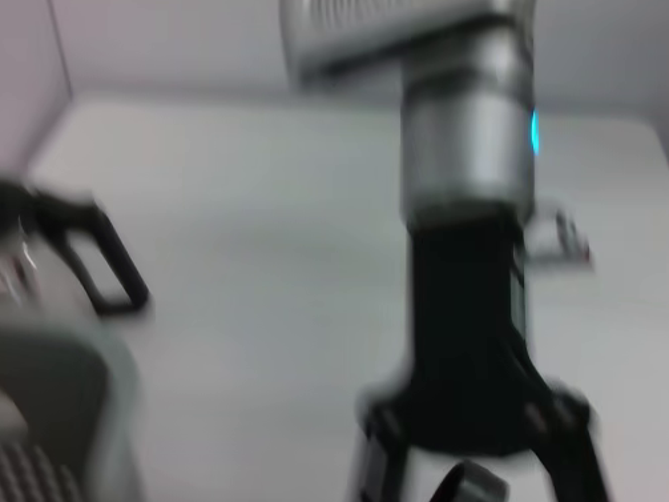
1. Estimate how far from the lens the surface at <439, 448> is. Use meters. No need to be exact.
0.32
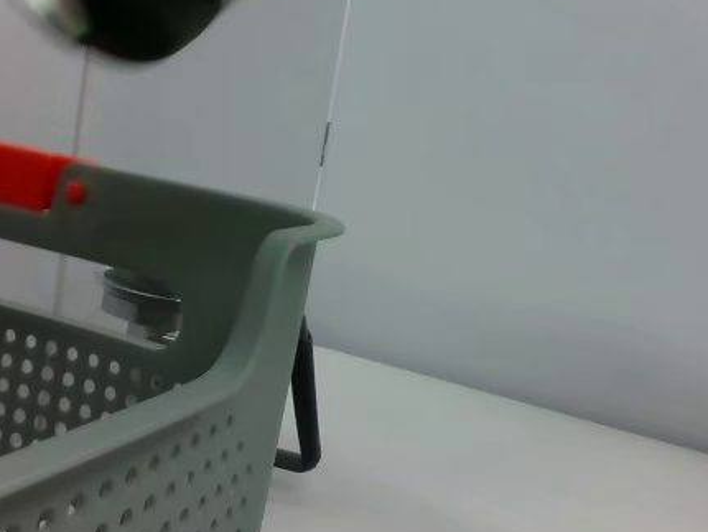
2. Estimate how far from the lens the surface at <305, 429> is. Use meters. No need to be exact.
0.57
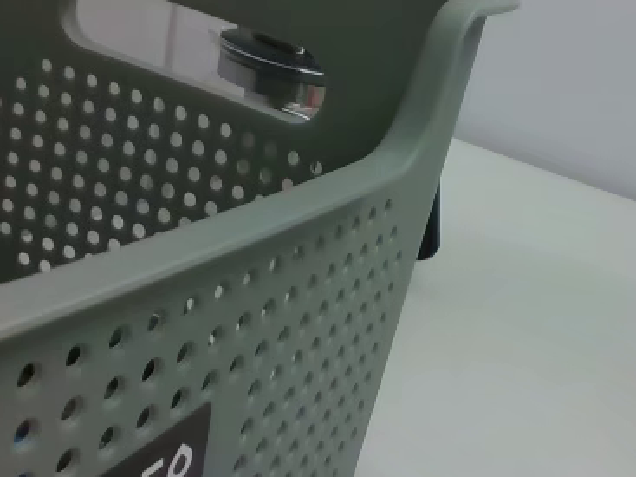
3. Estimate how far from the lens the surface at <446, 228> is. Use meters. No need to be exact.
0.71
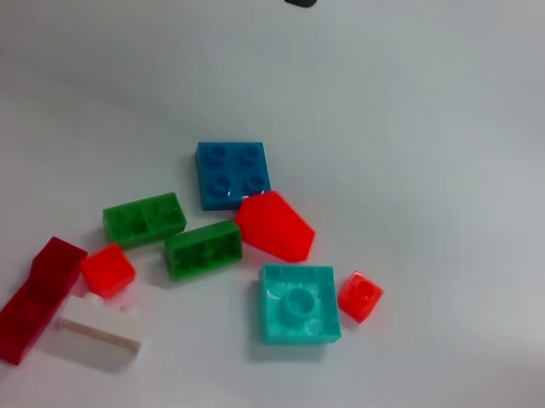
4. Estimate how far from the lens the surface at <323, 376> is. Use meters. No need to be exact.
0.27
